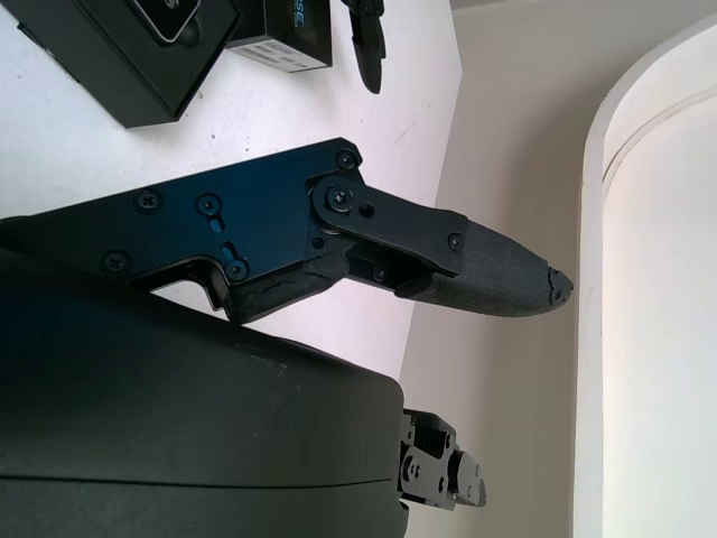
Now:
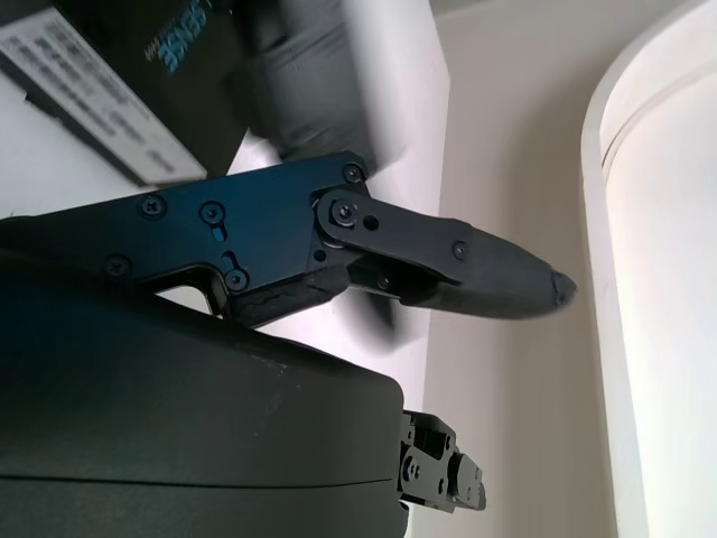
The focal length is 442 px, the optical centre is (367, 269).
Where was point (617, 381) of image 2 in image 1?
[592, 383]
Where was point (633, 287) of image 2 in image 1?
[621, 296]
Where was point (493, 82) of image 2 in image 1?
[507, 82]
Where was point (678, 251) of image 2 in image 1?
[669, 265]
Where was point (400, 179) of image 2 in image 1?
[397, 171]
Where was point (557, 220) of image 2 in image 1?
[554, 223]
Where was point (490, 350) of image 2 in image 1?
[473, 343]
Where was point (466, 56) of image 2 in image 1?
[483, 54]
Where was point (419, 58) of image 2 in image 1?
[433, 50]
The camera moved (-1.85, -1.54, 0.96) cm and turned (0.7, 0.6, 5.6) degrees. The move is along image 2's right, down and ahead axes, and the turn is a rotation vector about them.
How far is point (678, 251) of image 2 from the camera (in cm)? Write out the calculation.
Same point in image 1: (669, 265)
Lens distortion: small
With the camera's turn undone = (669, 265) rotated by (-0.7, -0.6, -5.6) degrees = (661, 241)
Shift in x = 661 - 678 = -17 px
Pixels from centre = 661 - 367 = 294 px
Depth = (focal length * move right - pixels from centre * move ahead) / shift = (442 * (-1.85) - 294 * 0.96) / (-17) = (-817.7 - 282.24) / (-17) = -1099.94 / (-17) = 64.7 cm
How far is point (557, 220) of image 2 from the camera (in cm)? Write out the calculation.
Same point in image 1: (554, 223)
Lens distortion: small
With the camera's turn undone = (554, 223) rotated by (-0.7, -0.6, -5.6) degrees = (543, 211)
Shift in x = 543 - 557 = -14 px
Pixels from centre = 543 - 367 = 176 px
Depth = (focal length * move right - pixels from centre * move ahead) / shift = (442 * (-1.85) - 176 * 0.96) / (-14) = (-817.7 - 168.96) / (-14) = -986.66 / (-14) = 70.5 cm
